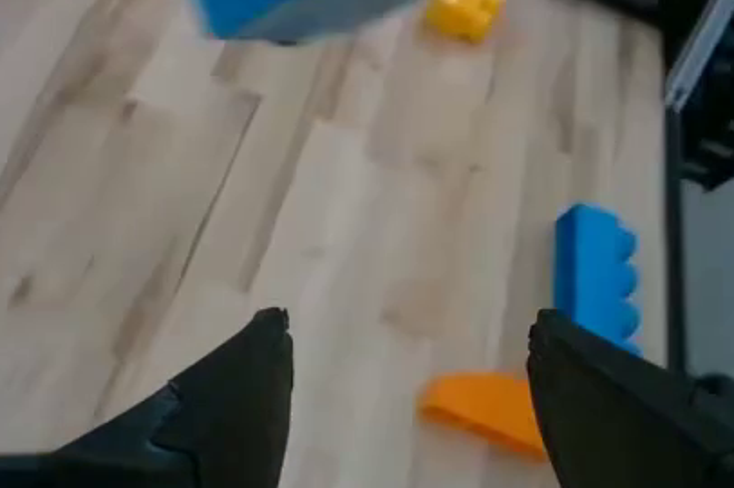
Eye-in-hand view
I want a half-size crop that excludes the blue block seen at (x=593, y=239). Which half do I discard, right or left?
Answer:
Right
If a cover slid in from the right edge of the image, would the orange block seen at (x=476, y=402) be hidden before or after the blue block seen at (x=593, y=239)?
Answer:
After
